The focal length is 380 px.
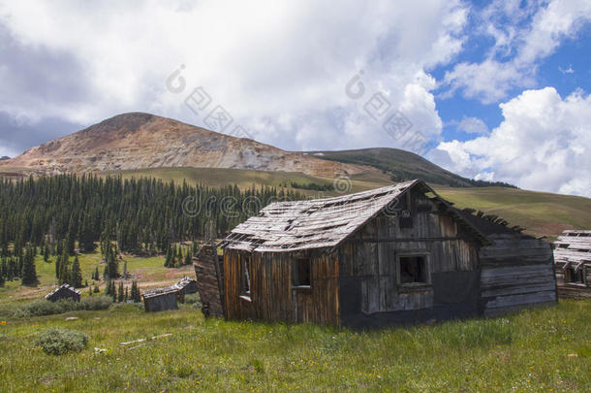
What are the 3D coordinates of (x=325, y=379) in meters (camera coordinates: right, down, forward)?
(0.59, 3.63, 7.44)

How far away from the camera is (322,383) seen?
7.23 metres

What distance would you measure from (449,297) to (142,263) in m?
71.7

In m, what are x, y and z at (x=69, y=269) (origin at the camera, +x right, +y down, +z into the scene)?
(-39.20, 12.59, 65.00)

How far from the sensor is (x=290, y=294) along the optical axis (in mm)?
13047

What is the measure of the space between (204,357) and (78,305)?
29802 millimetres

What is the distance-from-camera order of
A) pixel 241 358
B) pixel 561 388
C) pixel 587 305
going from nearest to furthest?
pixel 561 388, pixel 241 358, pixel 587 305

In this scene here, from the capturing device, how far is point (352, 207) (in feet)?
48.2

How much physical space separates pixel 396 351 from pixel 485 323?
3742 mm

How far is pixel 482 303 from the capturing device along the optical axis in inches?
573

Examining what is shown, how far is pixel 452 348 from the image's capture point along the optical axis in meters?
9.14

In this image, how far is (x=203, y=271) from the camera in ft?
60.4

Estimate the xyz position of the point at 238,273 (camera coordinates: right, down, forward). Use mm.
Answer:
(-2393, 3231, 15836)

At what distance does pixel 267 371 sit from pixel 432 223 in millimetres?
8545

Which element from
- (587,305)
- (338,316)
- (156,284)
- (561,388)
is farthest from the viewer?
(156,284)

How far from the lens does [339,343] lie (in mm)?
9859

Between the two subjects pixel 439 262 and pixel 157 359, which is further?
pixel 439 262

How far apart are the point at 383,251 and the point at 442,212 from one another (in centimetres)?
306

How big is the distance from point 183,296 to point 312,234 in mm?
27777

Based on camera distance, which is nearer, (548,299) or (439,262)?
(439,262)

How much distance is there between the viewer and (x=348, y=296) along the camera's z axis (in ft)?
39.4

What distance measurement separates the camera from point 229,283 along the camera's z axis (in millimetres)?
16344

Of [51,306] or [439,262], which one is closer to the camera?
[439,262]
